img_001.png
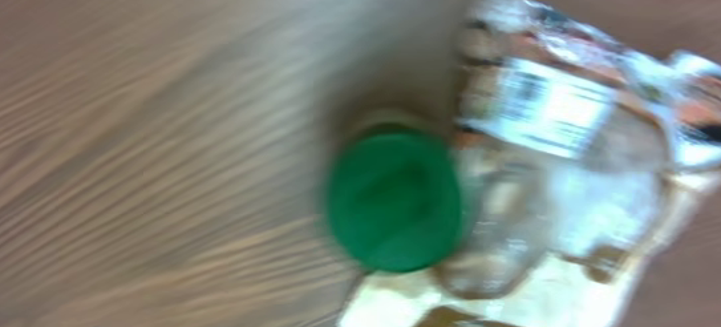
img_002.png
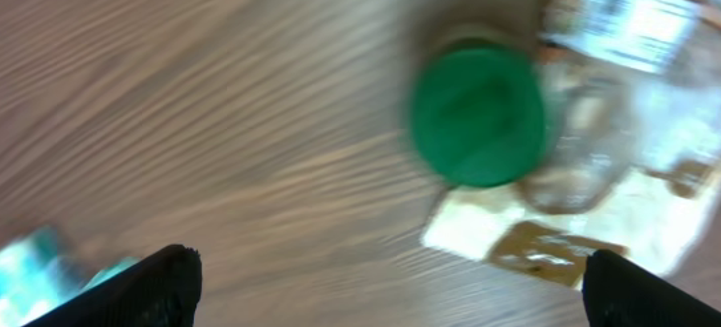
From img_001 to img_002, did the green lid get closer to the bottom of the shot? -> no
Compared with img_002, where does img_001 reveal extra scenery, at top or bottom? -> top
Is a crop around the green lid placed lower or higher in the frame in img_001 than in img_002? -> lower
